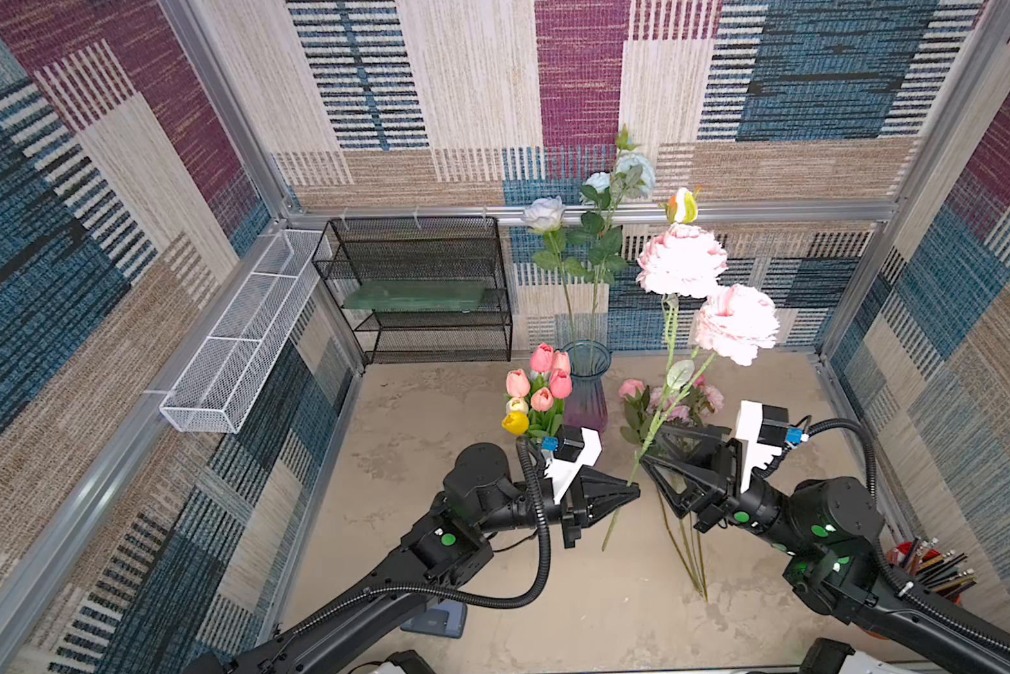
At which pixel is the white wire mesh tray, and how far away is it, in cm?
(227, 377), 73.1 cm
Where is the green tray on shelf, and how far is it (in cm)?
(391, 294), 99.4 cm
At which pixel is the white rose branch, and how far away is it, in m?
(586, 240), 0.898 m
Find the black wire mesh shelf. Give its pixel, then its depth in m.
(409, 287), 1.078 m
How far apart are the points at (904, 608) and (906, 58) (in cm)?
83.1
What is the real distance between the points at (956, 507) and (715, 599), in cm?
45.6
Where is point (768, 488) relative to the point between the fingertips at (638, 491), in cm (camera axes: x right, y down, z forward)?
13.2, -1.8, -7.9
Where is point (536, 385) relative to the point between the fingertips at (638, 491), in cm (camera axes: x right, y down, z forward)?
-14.0, -13.8, 15.3
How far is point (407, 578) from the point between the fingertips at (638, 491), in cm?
28.2
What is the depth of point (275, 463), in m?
0.926
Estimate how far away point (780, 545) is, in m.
0.534
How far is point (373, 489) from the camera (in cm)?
101.6
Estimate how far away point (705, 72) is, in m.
0.784
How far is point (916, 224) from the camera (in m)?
0.945
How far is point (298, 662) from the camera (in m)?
0.429
